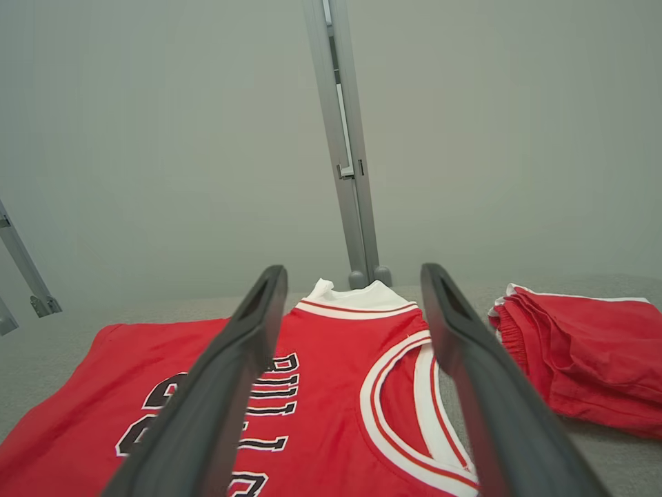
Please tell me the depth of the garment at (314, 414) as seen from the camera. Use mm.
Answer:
about 276 mm
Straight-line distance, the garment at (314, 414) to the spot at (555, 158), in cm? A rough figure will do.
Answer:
about 65 cm
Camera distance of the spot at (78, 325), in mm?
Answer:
about 530 mm
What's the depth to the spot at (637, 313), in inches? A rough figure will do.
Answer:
about 11 in
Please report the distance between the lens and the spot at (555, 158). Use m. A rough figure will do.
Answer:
about 0.63 m
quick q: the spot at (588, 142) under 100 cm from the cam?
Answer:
yes
